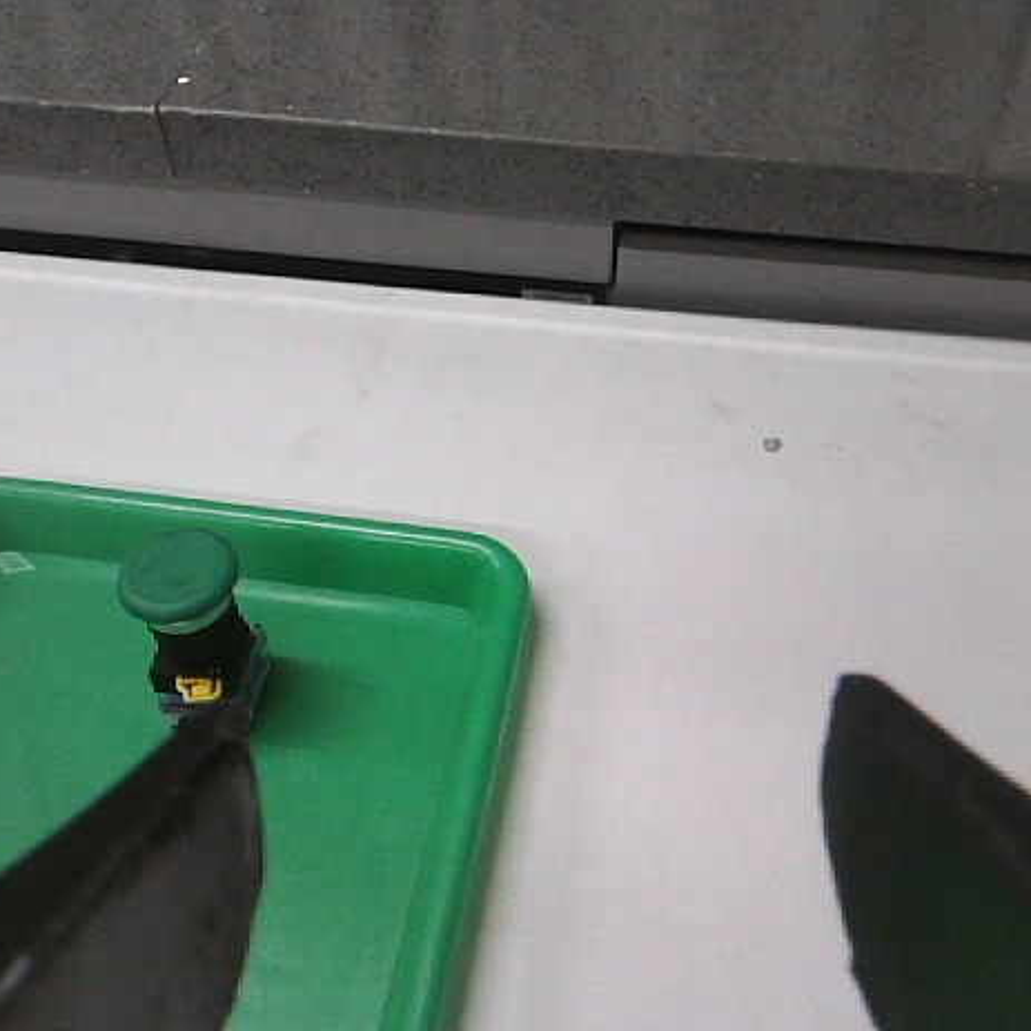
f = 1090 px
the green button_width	37 mm
